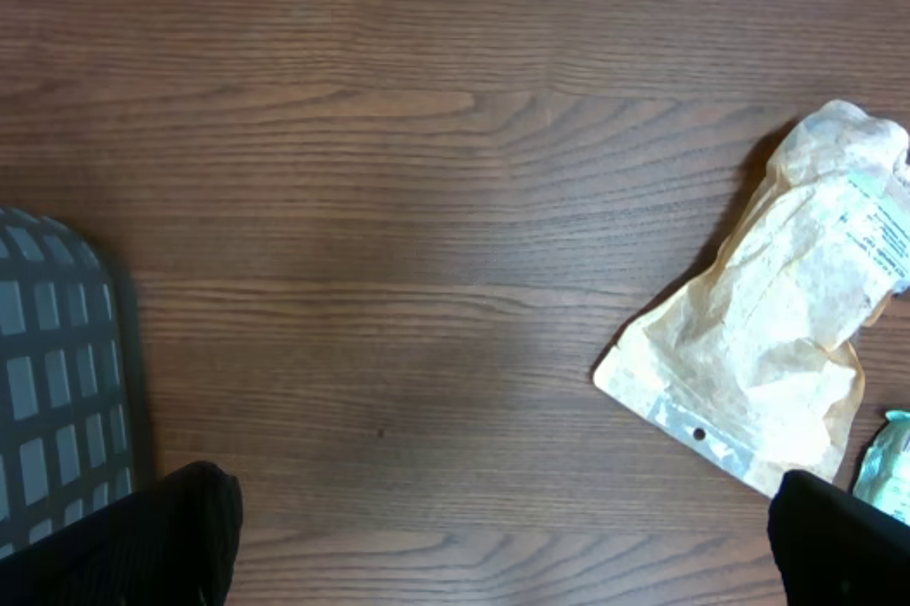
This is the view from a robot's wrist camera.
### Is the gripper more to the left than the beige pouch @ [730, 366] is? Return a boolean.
True

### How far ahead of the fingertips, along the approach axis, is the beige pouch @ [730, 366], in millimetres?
About 208 millimetres.

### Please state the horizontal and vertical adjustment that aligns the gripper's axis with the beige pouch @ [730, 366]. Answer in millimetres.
Right by 136 millimetres / down by 110 millimetres.

